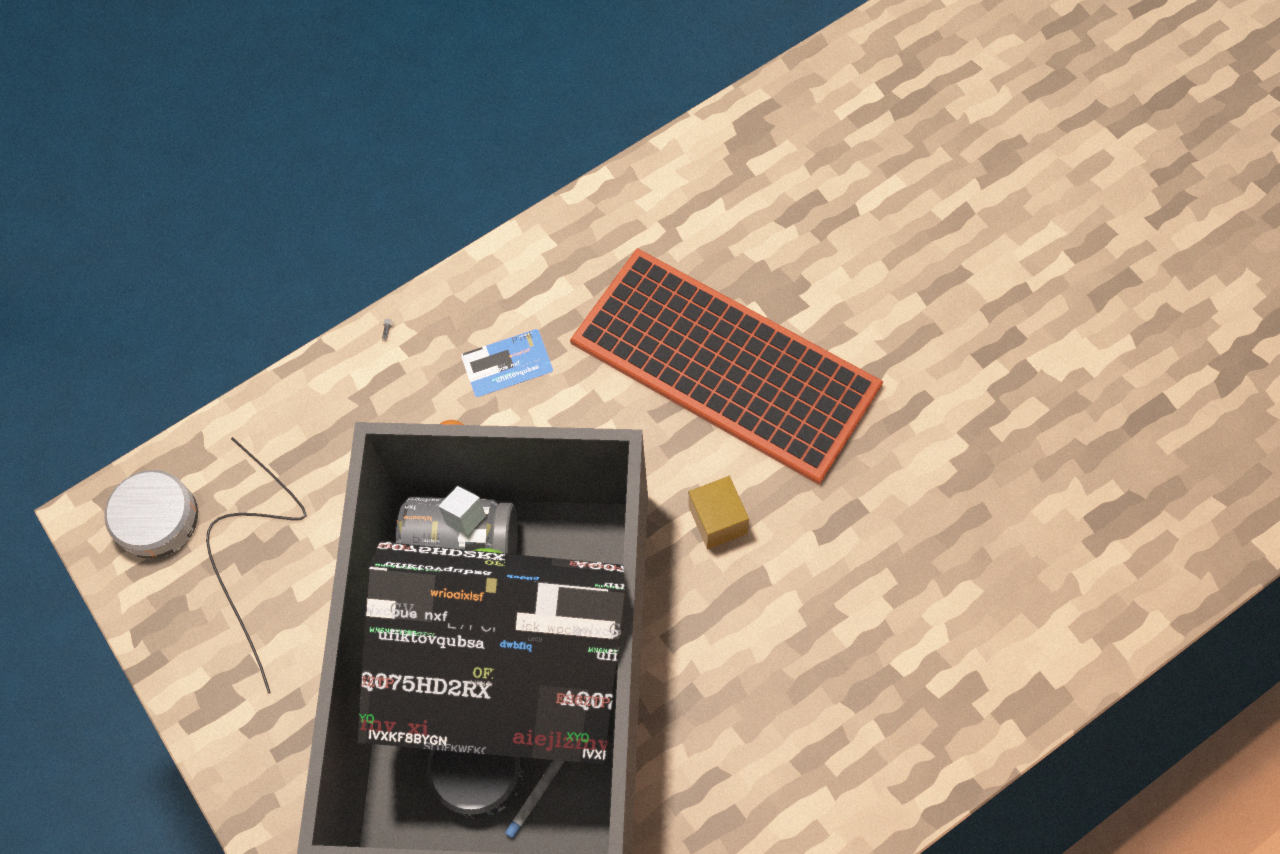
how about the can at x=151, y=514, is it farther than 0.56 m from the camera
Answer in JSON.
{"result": true}

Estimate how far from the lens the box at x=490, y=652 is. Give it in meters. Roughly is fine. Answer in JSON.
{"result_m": 1.2}

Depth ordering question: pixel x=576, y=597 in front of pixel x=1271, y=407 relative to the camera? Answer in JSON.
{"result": true}

